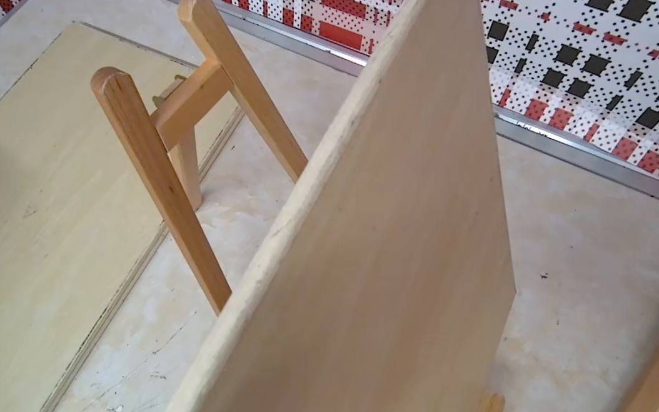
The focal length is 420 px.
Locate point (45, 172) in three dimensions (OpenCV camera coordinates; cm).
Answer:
(-35.1, -3.7, 49.9)

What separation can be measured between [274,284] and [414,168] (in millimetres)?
85

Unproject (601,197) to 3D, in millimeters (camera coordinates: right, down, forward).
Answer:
(305, -6, 497)

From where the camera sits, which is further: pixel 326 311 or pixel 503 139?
pixel 503 139

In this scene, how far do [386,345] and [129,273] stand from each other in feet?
1.163

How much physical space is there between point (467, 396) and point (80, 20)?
694 mm

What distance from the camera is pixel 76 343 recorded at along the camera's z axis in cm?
40.4

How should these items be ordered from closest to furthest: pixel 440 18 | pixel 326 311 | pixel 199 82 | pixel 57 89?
pixel 326 311 < pixel 440 18 < pixel 199 82 < pixel 57 89

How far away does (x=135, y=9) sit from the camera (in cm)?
64.0

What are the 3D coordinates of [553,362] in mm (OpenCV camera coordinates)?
(216, 143, 411)

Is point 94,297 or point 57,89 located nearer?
point 94,297

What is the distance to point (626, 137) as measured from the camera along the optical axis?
1.751 ft

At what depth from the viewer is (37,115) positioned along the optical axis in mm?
542

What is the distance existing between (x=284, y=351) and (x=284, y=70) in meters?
0.511

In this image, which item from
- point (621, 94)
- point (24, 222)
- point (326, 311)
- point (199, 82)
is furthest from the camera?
point (621, 94)

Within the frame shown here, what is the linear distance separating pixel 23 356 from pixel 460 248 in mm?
433

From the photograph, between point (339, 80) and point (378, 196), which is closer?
point (378, 196)

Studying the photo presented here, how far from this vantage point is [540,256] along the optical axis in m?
0.463

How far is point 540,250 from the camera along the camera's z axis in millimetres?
466

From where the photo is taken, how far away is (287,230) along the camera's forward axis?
11.6cm

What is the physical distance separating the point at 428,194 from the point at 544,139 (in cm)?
43.5

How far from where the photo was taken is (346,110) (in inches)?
5.35

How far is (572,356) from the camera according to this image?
16.31 inches
